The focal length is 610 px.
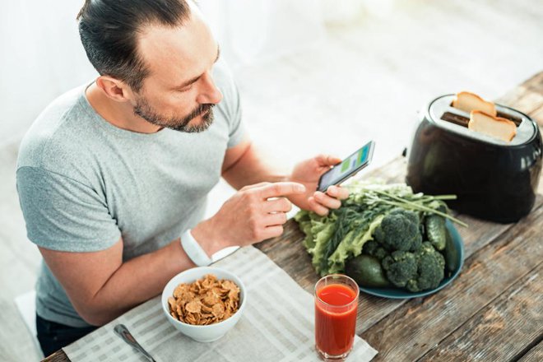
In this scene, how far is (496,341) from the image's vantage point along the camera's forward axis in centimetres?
119

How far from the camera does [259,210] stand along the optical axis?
1372 mm

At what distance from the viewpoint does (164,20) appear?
125 cm

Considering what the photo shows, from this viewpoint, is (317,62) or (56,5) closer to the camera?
(56,5)

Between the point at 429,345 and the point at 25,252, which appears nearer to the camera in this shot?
the point at 429,345

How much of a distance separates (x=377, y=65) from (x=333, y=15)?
65 centimetres

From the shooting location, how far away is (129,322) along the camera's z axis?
1.25 meters

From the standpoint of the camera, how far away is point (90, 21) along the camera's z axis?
125cm

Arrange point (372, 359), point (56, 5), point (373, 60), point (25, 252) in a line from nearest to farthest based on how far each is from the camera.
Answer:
point (372, 359), point (25, 252), point (56, 5), point (373, 60)

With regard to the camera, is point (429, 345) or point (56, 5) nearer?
point (429, 345)

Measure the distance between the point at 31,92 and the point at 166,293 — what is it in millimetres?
2357

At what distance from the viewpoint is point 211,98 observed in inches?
53.9

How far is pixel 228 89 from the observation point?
64.2 inches

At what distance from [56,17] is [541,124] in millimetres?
2389

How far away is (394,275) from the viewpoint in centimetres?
127

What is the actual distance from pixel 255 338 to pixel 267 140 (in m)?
2.02

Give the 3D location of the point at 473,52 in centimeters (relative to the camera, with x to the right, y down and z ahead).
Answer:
(127, -81, 385)

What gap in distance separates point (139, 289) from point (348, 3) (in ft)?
10.6

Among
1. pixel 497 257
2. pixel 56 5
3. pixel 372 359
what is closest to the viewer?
pixel 372 359

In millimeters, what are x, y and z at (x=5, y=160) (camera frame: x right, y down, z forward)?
(-1347, -106, 3100)

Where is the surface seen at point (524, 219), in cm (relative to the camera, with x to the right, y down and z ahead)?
(61, 9, 149)

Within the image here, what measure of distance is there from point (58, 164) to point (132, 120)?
20cm

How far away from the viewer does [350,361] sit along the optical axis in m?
1.16
